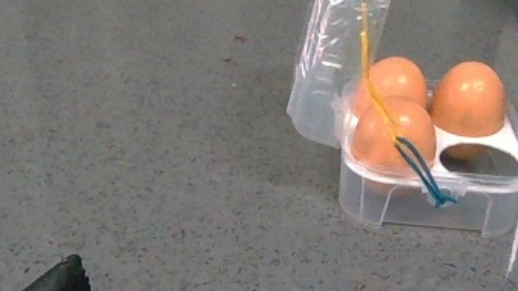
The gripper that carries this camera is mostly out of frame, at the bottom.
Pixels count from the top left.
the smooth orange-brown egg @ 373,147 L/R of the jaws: right
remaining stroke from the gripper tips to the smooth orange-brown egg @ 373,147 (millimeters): 183
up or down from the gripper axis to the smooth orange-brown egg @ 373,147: down
